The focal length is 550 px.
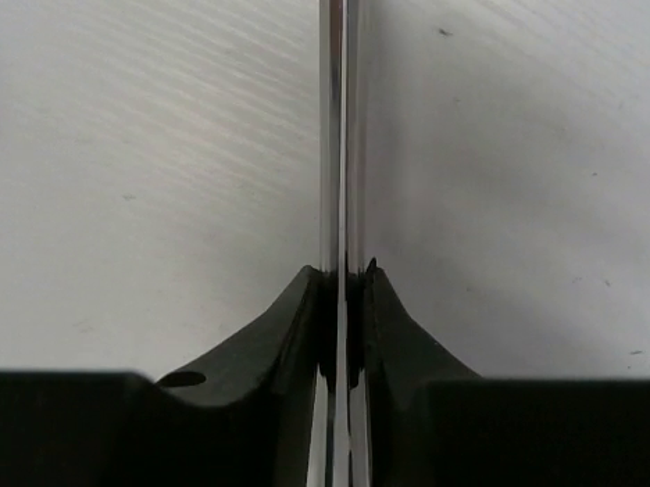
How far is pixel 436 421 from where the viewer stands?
0.033 m

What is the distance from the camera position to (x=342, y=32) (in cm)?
13.7

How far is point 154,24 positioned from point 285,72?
0.036 metres

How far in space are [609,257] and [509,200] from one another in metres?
0.035

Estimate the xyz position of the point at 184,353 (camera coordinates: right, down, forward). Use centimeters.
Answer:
(-4.6, 3.6, 18.4)

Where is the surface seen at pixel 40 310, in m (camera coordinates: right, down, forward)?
(-0.092, 0.021, 0.184)

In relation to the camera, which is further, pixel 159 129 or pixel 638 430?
pixel 159 129

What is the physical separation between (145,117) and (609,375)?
16.0 centimetres

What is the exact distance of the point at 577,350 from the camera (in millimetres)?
165

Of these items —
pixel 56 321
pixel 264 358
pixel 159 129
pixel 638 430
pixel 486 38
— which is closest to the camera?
pixel 638 430

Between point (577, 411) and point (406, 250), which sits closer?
point (577, 411)

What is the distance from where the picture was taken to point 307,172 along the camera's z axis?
0.153 metres

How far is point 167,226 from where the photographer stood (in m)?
0.166

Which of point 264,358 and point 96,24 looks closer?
point 264,358

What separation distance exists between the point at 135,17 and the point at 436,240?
101 mm

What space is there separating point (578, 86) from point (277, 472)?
0.383 ft

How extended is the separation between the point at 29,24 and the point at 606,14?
149 millimetres

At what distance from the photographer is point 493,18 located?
0.427ft

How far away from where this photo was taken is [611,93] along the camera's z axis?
0.133 metres

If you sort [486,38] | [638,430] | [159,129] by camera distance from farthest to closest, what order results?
[159,129]
[486,38]
[638,430]

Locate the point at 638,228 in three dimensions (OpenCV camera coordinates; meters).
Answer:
(0.088, -0.004, 0.146)

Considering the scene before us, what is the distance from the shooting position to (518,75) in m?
0.135

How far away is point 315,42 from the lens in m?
0.139
